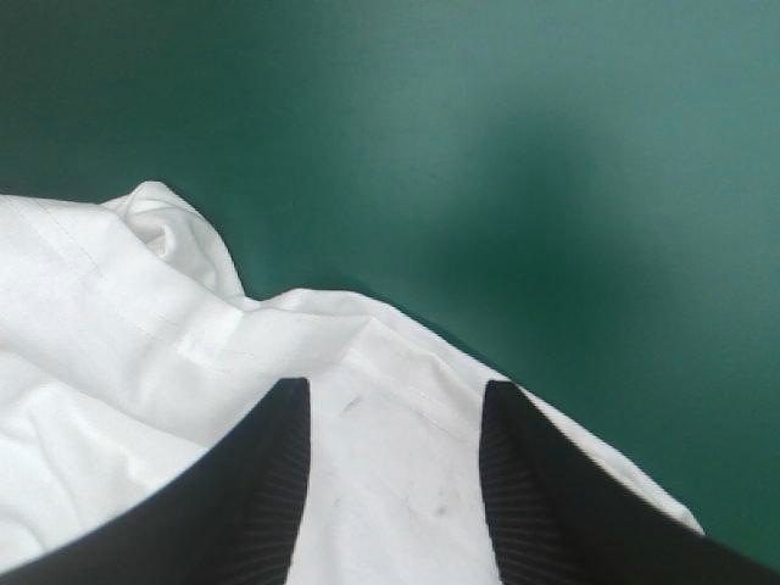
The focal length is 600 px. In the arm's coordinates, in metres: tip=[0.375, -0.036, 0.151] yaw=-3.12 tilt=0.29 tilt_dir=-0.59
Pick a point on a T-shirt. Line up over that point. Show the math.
T-shirt: at (184, 354)
Where the gripper would land: (449, 320)
Error right in the image ≈ -0.091 m
Error up in the image ≈ -0.017 m
Image right, in the arm's axes = (cos(yaw), sin(yaw)) = (cos(-3.12), sin(-3.12)) = (-1.000, -0.022)
Image up, in the arm's axes = (-sin(yaw), cos(yaw)) = (0.022, -1.000)
Move = error right × image right + error up × image up = -0.091 × (-1.000, -0.022) + (-0.017) × (0.022, -1.000) = (0.091, 0.019) m
Target = tip + move = (0.375, -0.036) + (0.091, 0.019) = (0.466, -0.017) m
Length of the move = √(0.091² + 0.019²) = 0.093 m
Already lined up (within 0.02 m)? 0.093 ≥ 0.02, so no
